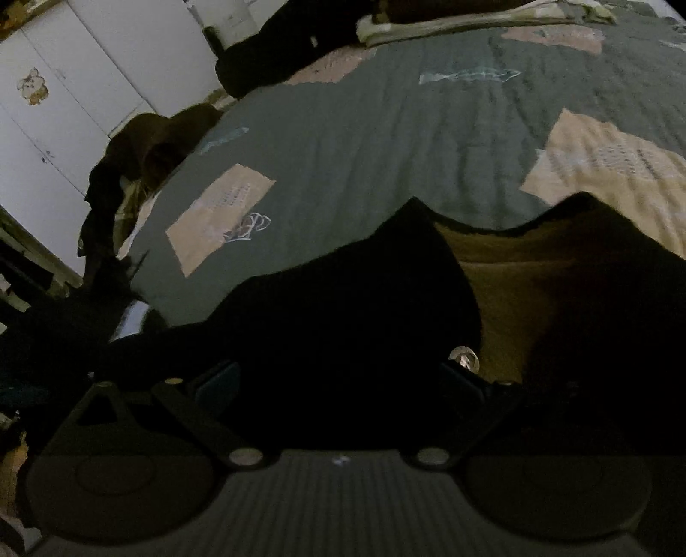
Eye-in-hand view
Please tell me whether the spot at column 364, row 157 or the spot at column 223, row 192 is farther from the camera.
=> the spot at column 223, row 192
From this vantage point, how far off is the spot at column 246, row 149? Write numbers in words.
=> fifty-six centimetres
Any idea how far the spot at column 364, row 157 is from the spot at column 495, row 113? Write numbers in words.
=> eighteen centimetres
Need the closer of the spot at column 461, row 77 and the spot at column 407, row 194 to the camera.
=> the spot at column 407, row 194
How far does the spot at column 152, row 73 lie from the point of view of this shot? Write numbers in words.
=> one hundred thirty-nine centimetres
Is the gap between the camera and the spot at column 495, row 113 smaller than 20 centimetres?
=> no
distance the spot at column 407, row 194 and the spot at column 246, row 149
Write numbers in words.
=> thirty-nine centimetres
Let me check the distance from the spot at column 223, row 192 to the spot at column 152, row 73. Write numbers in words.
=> one hundred seventy-seven centimetres
